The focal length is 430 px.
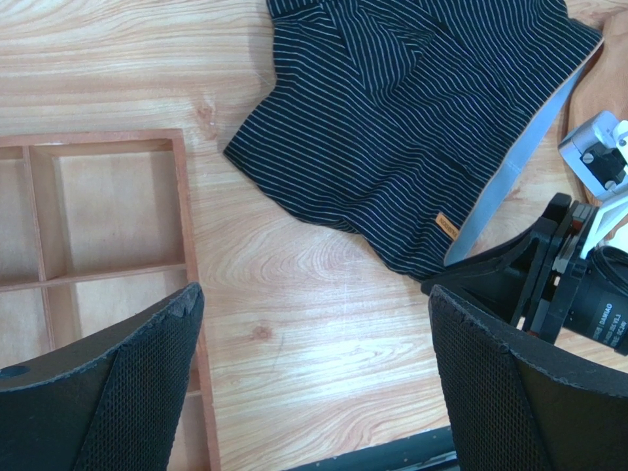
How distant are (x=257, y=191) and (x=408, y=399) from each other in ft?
0.74

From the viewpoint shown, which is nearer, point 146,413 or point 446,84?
point 146,413

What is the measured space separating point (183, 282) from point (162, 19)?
194 mm

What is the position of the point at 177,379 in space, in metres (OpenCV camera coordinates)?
(-0.040, 0.042, 0.122)

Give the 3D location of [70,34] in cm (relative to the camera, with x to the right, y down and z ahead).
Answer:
(-17.0, -14.0, 29.5)

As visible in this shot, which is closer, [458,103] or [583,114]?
[458,103]

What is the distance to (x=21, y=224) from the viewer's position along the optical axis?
286mm

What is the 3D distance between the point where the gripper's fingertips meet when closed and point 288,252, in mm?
193

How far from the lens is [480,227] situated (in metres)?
0.39

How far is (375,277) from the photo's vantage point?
1.185ft

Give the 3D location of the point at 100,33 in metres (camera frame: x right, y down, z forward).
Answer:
(-0.151, -0.143, 0.300)

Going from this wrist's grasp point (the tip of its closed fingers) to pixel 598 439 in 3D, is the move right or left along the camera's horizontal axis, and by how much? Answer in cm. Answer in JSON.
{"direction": "right", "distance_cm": 4.0}

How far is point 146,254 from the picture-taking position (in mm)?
309

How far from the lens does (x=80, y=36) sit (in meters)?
0.30

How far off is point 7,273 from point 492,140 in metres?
0.40

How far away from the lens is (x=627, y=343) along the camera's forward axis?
248 millimetres

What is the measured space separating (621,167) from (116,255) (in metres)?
0.32

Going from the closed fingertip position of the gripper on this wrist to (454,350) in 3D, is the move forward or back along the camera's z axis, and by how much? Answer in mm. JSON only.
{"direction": "back", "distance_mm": 30}

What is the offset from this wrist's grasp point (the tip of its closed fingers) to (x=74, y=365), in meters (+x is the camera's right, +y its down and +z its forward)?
(-0.045, 0.004, -0.071)

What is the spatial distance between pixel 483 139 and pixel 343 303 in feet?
0.65

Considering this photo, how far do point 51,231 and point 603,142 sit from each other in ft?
1.08

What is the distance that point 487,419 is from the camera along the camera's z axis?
0.10 m

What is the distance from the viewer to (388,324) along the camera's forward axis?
0.37 metres

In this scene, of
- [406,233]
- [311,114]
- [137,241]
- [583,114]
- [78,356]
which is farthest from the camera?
[583,114]

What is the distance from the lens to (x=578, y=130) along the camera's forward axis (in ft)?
0.76

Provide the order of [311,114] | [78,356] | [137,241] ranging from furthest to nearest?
[311,114]
[137,241]
[78,356]
